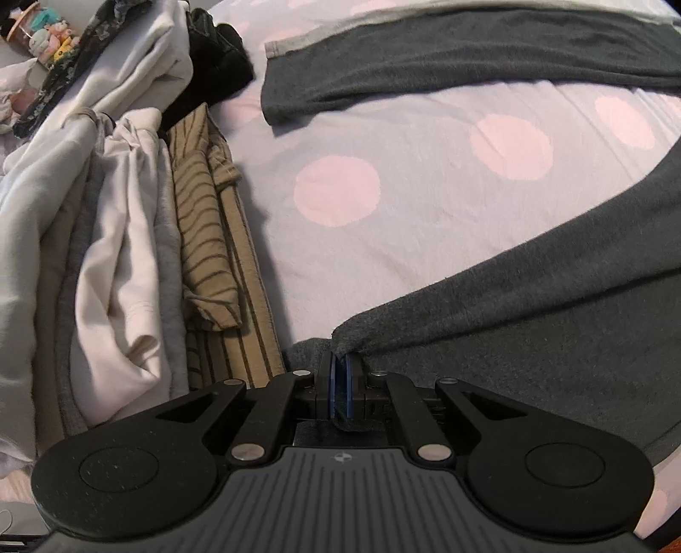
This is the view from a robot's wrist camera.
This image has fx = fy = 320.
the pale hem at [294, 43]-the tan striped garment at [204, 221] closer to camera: the tan striped garment
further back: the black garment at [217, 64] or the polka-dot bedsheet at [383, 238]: the black garment
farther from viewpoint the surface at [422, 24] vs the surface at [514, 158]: the surface at [422, 24]
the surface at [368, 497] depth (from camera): 5cm
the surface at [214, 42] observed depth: 28cm
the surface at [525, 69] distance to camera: 22cm
